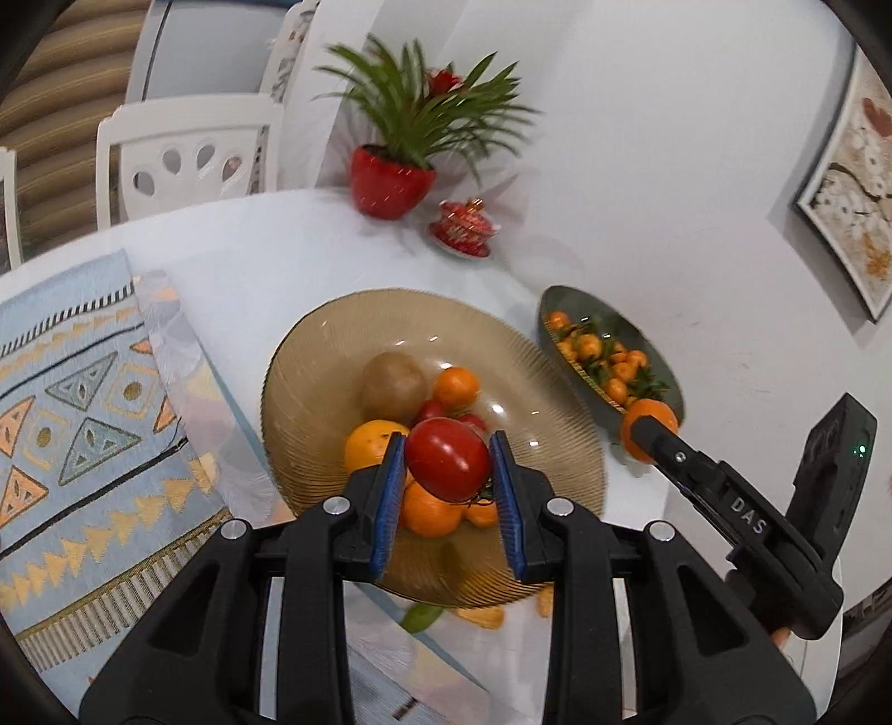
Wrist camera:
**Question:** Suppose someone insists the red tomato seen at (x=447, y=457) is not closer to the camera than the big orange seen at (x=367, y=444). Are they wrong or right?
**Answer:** wrong

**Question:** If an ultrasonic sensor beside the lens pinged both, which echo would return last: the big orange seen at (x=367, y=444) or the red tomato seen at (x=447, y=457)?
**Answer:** the big orange

